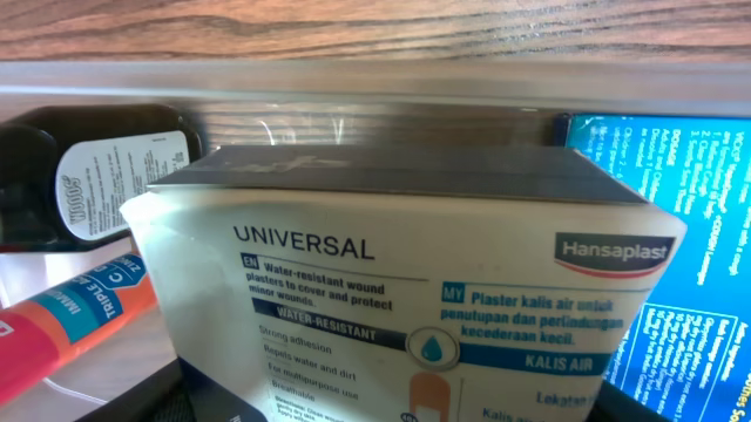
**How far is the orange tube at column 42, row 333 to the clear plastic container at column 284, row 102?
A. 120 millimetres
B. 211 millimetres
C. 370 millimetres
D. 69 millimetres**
A.

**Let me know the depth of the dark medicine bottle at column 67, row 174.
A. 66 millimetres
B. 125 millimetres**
B.

